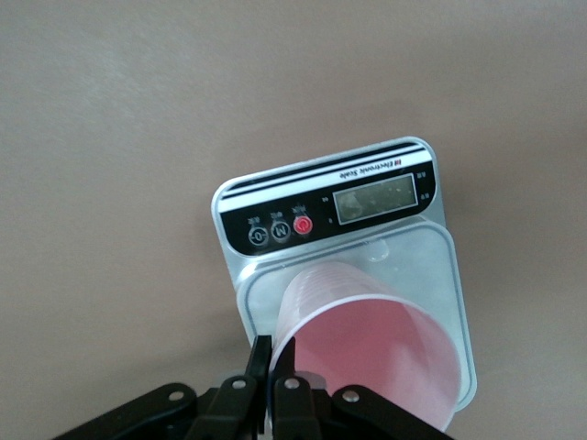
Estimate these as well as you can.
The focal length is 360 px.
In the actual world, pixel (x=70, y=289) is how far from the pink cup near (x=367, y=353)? Around 197 mm.
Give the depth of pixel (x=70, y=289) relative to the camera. Around 236 mm.
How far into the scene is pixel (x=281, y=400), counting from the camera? Around 107 mm.
